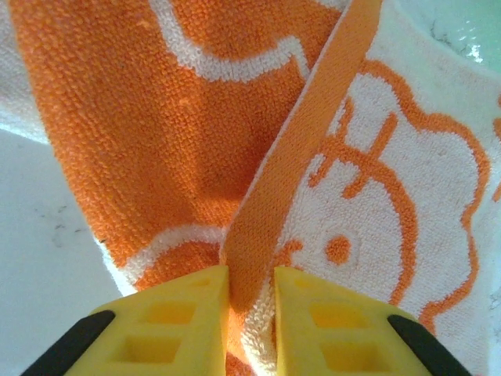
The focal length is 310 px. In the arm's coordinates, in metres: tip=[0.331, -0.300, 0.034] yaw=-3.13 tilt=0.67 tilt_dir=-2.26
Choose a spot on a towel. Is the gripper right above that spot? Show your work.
Towel: pixel (310, 136)
Spot straight below the gripper: (252, 282)
Offset right in the image ≈ 0.018 m
Offset up in the image ≈ 0.046 m
Image right, in the arm's axes = (cos(yaw), sin(yaw)) = (cos(-3.13), sin(-3.13)) = (-1.000, -0.012)
Image up, in the arm's axes = (-sin(yaw), cos(yaw)) = (0.012, -1.000)
Move = offset right · image right + offset up · image up = 0.018 · (-1.000, -0.012) + 0.046 · (0.012, -1.000) = (-0.017, -0.046) m
New position = tip + move = (0.331, -0.300) + (-0.017, -0.046) = (0.314, -0.346) m
Length of the move = √((-0.017)² + (-0.046)²) = 0.049 m
Lined up (within 0.02 m)? 0.049 ≥ 0.02, so no
